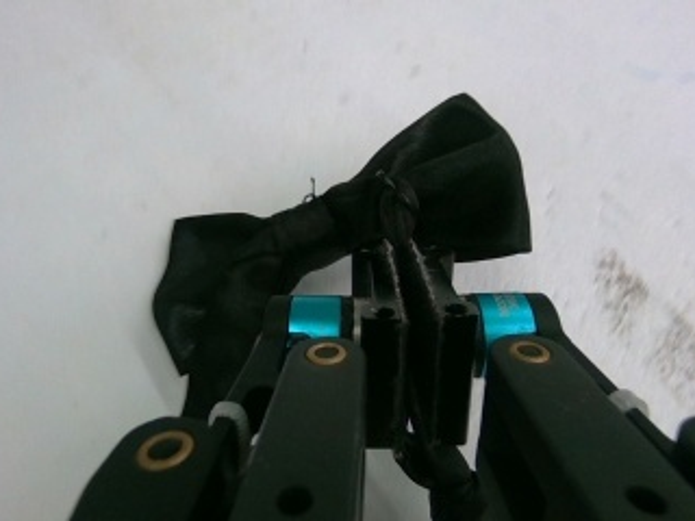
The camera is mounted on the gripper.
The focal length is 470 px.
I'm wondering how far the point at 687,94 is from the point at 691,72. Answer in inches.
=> Approx. 0.6 inches.
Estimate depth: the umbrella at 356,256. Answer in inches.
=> Not found.
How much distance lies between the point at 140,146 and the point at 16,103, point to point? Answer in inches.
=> Approx. 1.9 inches.
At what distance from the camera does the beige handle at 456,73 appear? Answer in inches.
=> Beige handle not visible.
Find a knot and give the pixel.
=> 383,207
